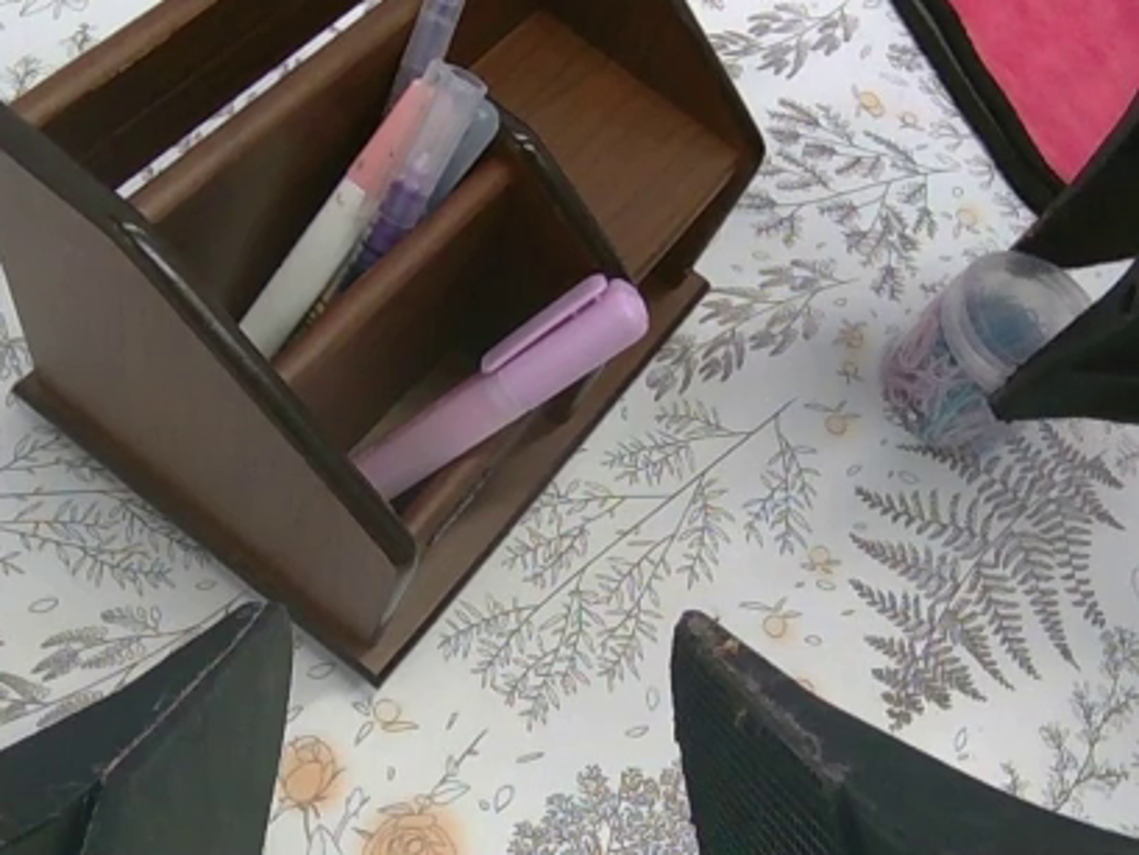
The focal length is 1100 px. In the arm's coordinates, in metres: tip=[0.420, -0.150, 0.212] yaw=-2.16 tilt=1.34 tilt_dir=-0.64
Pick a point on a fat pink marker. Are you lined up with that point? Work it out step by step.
Fat pink marker: pixel (594, 321)
Where the gripper would land, going straight down: (335, 846)
Gap right in the image ≈ 0.049 m
Gap up in the image ≈ 0.117 m
Image right, in the arm's axes = (cos(yaw), sin(yaw)) = (cos(-2.16), sin(-2.16)) = (-0.556, -0.831)
Image up, in the arm's axes = (-sin(yaw), cos(yaw)) = (0.831, -0.556)
Move = gap right × image right + gap up × image up = 0.049 × (-0.556, -0.831) + 0.117 × (0.831, -0.556) = (0.070, -0.106) m
Goal = tip + move = (0.420, -0.150) + (0.070, -0.106) = (0.490, -0.256) m
Distance to move = √(0.070² + (-0.106)²) = 0.127 m
Lined up (within 0.02 m)? 0.127 ≥ 0.02, so no
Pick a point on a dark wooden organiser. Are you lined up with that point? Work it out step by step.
Dark wooden organiser: pixel (625, 154)
Where the gripper would land, going straight down: (335, 846)
Gap right in the image ≈ 0.066 m
Gap up in the image ≈ 0.188 m
Image right, in the arm's axes = (cos(yaw), sin(yaw)) = (cos(-2.16), sin(-2.16)) = (-0.556, -0.831)
Image up, in the arm's axes = (-sin(yaw), cos(yaw)) = (0.831, -0.556)
Move = gap right × image right + gap up × image up = 0.066 × (-0.556, -0.831) + 0.188 × (0.831, -0.556) = (0.120, -0.159) m
Goal = tip + move = (0.420, -0.150) + (0.120, -0.159) = (0.540, -0.309) m
Distance to move = √(0.120² + (-0.159)²) = 0.199 m
Lined up (within 0.02 m)? 0.199 ≥ 0.02, so no
